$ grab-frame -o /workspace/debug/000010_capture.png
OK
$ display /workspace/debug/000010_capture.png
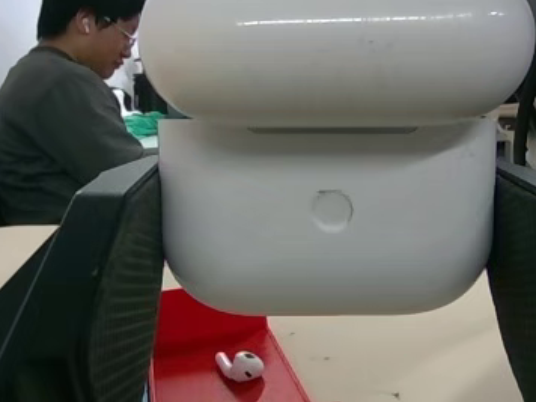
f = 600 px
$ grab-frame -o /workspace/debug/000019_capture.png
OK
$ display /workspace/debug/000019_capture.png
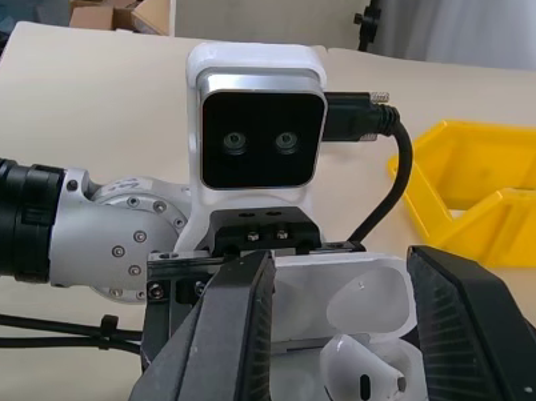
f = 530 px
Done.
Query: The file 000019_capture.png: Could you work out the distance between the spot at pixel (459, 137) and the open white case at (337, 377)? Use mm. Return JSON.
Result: {"answer_mm": 369}
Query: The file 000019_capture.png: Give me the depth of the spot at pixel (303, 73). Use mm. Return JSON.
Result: {"answer_mm": 166}
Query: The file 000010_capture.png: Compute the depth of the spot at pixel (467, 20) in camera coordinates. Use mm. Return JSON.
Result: {"answer_mm": 72}
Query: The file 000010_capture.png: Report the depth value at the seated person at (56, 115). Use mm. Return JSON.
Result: {"answer_mm": 948}
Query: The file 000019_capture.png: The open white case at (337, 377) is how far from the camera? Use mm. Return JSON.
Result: {"answer_mm": 121}
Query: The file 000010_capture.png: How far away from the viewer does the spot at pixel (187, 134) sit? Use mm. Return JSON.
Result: {"answer_mm": 87}
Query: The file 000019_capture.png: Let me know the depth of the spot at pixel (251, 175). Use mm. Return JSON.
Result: {"answer_mm": 177}
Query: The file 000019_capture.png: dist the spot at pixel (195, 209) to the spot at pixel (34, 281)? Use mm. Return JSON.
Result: {"answer_mm": 97}
